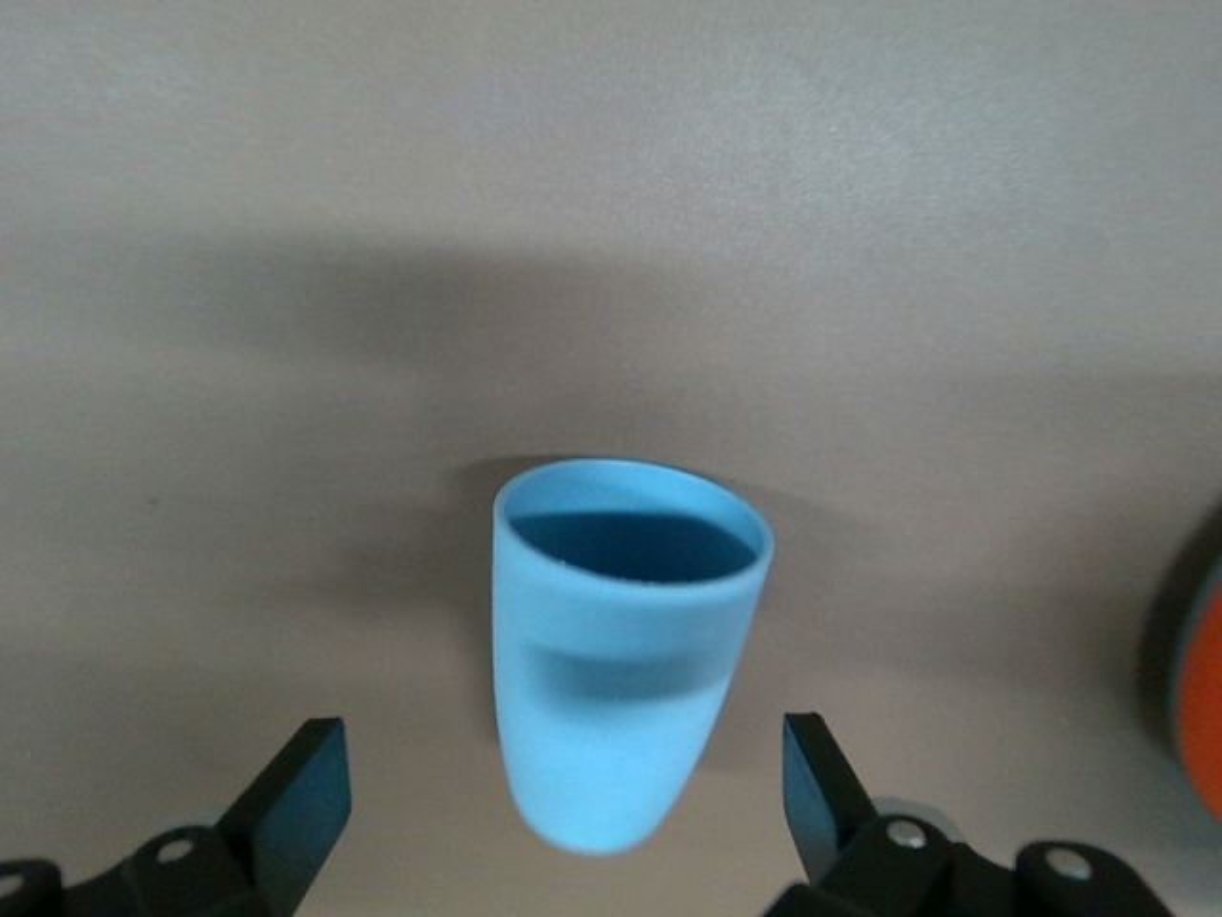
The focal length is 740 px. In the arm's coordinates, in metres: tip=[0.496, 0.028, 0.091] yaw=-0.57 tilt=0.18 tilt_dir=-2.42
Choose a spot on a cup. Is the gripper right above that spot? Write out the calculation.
Cup: pixel (621, 669)
Going straight down, the gripper lands at: (579, 651)
Offset right in the image ≈ 0.011 m
Offset up in the image ≈ -0.005 m
Image right, in the arm's axes = (cos(yaw), sin(yaw)) = (cos(-0.57), sin(-0.57)) = (0.842, -0.540)
Image up, in the arm's axes = (-sin(yaw), cos(yaw)) = (0.540, 0.842)
Move = offset right · image right + offset up · image up = 0.011 · (0.842, -0.540) + (-0.005) · (0.540, 0.842) = (0.007, -0.010) m
Goal = tip + move = (0.496, 0.028) + (0.007, -0.010) = (0.503, 0.018) m
Distance to move = √(0.007² + (-0.010)²) = 0.012 m
Lined up (within 0.02 m)? 0.012 < 0.02, so yes
